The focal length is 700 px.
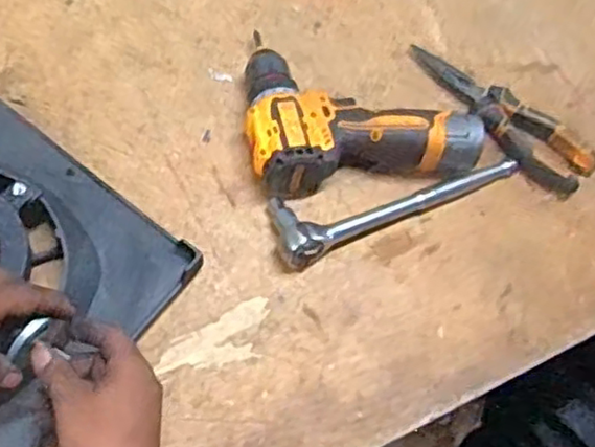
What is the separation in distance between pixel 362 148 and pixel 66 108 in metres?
0.284

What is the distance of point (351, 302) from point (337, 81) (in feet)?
0.769

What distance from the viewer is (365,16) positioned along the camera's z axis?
75.5 cm

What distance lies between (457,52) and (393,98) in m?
0.087

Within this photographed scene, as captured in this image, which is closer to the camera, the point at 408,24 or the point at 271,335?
the point at 271,335

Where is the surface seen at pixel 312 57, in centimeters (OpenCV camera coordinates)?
(1.4, -17.0, 73.3)

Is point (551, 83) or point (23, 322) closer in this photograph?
point (23, 322)

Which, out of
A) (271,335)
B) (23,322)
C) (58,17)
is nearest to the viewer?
(23,322)

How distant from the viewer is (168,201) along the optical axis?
2.095ft

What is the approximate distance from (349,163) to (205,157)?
135mm

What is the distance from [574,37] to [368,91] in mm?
228

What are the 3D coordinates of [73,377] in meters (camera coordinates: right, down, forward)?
(-0.148, 0.102, 0.448)

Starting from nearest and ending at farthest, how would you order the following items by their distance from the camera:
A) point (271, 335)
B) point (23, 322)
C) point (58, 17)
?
point (23, 322), point (271, 335), point (58, 17)

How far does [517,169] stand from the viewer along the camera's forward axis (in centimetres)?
69.1

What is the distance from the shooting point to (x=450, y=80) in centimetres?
72.7

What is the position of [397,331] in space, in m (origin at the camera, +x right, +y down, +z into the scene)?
(0.086, 0.094, 0.622)

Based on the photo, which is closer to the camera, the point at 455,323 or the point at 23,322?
the point at 23,322

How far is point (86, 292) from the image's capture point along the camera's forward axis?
0.579m

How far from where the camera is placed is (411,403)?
1.950 ft

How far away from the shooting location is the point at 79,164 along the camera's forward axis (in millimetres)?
625

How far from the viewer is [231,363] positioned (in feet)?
1.924

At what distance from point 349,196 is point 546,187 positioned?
7.31 inches

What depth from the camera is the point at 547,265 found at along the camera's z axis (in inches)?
26.20
